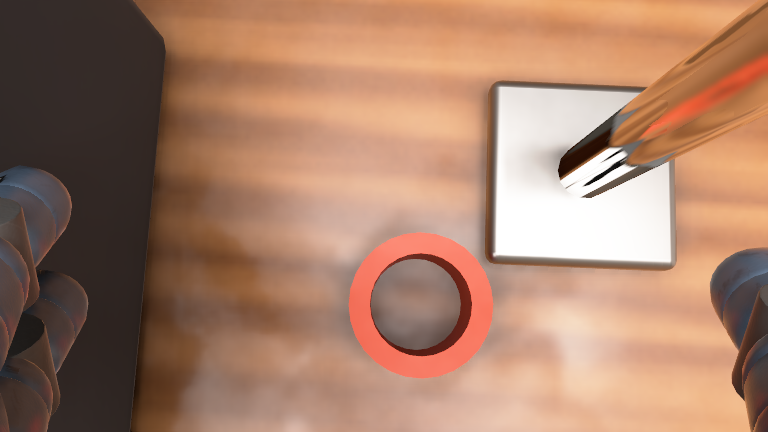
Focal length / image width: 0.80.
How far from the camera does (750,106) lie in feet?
0.400

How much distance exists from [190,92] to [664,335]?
0.671 ft

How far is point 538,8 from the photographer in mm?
250

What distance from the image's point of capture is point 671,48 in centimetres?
24.8

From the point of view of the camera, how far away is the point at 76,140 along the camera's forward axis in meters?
0.172

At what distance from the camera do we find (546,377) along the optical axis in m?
0.230

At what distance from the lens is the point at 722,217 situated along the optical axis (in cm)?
23.9

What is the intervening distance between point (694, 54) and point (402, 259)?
12.0 cm

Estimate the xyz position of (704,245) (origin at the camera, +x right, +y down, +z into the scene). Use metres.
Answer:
(0.123, 0.011, 0.238)

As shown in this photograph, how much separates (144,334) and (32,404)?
13.8cm

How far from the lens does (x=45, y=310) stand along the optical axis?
0.388 feet

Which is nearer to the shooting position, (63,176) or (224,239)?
(63,176)

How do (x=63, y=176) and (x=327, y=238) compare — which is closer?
(x=63, y=176)

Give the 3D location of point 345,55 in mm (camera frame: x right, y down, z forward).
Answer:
(-15, -64, 246)

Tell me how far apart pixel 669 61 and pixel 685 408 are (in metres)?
0.134

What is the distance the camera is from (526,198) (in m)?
0.227

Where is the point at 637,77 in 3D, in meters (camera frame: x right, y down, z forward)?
(0.101, -0.055, 0.247)

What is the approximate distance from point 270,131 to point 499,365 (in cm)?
12.5

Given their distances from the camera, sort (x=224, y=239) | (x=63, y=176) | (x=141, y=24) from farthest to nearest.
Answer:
(x=224, y=239) > (x=141, y=24) > (x=63, y=176)

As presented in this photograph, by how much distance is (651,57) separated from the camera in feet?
0.813

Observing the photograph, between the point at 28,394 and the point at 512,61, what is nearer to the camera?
the point at 28,394

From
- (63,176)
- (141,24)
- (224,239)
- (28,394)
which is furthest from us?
(224,239)

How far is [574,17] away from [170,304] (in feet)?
0.637
